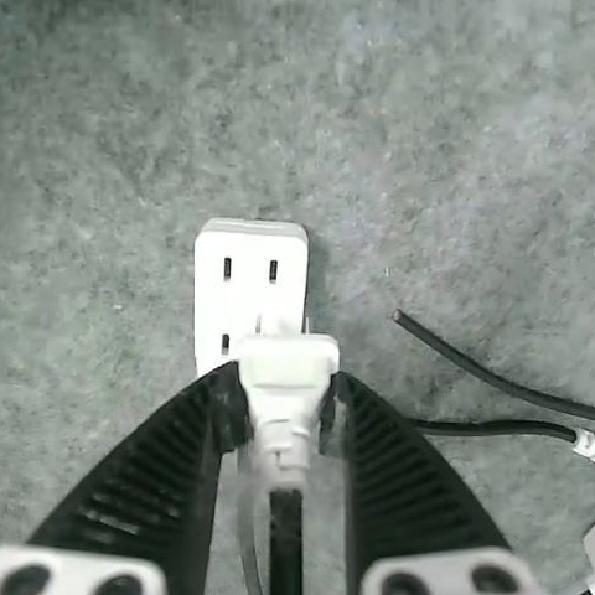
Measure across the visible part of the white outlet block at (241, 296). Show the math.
Physical size ≈ 2.9 cm
Edge pixels: (195, 296), (305, 296)
Size in pixels = 305 - 195 = 110 px
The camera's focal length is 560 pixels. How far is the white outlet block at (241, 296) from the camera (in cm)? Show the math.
Distance = focal length * physical size / size in pixels = 560 * 2.9 / 110 = 14.8 cm
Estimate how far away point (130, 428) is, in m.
0.190
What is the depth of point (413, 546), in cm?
8.1
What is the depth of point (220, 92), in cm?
14.2
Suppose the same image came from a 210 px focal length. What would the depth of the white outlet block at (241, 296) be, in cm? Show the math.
Distance = focal length * physical size / size in pixels = 210 * 2.9 / 110 = 5.5 cm
